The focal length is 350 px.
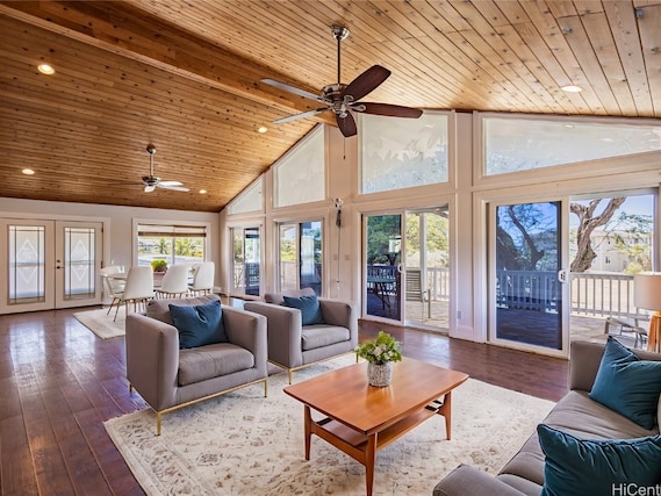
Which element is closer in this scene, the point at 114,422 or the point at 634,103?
the point at 114,422

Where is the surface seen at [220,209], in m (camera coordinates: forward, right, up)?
(9.75, -3.04, 1.06)

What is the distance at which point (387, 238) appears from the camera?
5978 mm

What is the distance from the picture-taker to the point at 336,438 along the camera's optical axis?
203 cm

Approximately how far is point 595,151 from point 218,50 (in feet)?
15.1

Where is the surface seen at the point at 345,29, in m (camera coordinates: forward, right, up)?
(3.23, 0.14, 2.01)

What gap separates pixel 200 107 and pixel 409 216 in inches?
147

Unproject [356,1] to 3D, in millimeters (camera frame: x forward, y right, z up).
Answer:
(2761, 202, 1932)

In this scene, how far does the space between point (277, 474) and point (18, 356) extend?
4082 millimetres

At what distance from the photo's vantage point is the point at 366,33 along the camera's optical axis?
3220 millimetres

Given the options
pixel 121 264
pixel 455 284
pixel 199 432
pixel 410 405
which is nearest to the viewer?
pixel 410 405

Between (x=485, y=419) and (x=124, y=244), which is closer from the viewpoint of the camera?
(x=485, y=419)

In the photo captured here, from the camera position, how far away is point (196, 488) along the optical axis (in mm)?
1932

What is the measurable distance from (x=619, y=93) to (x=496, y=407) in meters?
2.90

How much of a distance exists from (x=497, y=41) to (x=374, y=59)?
139 centimetres

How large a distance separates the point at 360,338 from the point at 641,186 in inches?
146

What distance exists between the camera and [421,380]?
2.46m

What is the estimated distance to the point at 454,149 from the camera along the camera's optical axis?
5.02 m

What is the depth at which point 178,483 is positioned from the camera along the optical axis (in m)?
1.97

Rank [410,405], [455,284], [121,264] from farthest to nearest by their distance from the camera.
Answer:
[121,264], [455,284], [410,405]

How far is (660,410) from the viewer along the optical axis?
5.43ft

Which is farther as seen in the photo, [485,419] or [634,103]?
[634,103]

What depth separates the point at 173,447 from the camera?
7.63ft
